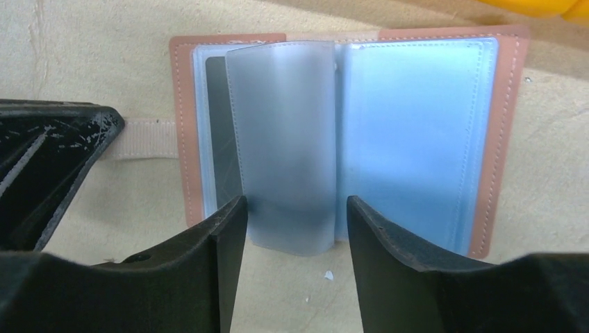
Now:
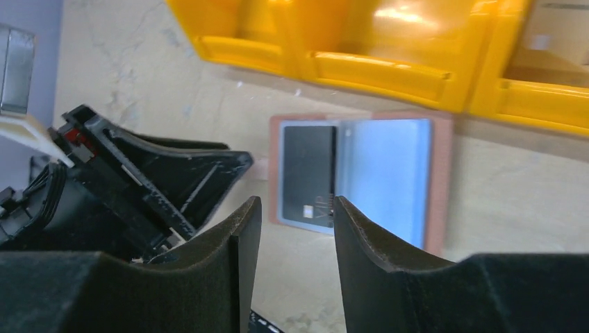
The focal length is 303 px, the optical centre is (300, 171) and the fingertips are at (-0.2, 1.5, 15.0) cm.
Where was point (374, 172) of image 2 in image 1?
[384, 132]
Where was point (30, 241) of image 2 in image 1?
out of view
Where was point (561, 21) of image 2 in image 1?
out of view
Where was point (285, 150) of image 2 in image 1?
[211, 103]
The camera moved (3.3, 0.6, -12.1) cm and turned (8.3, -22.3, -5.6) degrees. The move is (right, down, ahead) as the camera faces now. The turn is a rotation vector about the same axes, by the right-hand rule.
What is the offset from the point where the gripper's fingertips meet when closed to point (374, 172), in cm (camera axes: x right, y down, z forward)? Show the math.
In image 1: (384, 132)
Lens distortion: small
Without the rotation = (384, 132) rotated by (-8.3, 22.3, 5.6) degrees = (536, 190)
Parallax in x = 536 - 374 = 162 px
Pixels from centre = 536 - 300 = 236 px
Depth = (focal length · move right - pixels from centre · move ahead) / parallax = (303 · 3.3 - 236 · (-12.1)) / 162 = (999.9 - (-2855.6)) / 162 = 3855.5 / 162 = 23.8 cm
Right of the camera = (x - centre x) · depth / focal length = (374 - 300) · 23.8 / 303 = 5.8 cm
Down from the camera = (y - centre y) · depth / focal length = (172 - 171) · 23.8 / 303 = 0.1 cm
Offset = (right, down, depth) - fingertips = (5.8, 0.1, 23.8) - (-0.2, 1.5, 15.0) = (6.0, -1.4, 8.8) cm
If I closed now, would that point be between the fingertips? no
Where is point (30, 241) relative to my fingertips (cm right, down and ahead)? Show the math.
In image 1: out of view, so can't triangulate
Depth by eye ≈ 17.0 cm
Right of the camera ≈ -15.4 cm
Down from the camera ≈ 4.0 cm
Offset = (right, down, depth) - fingertips = (-15.4, 4.0, 17.0) - (-0.2, 1.5, 15.0) = (-15.2, 2.5, 2.0) cm
If I closed now, would that point be between the fingertips? no
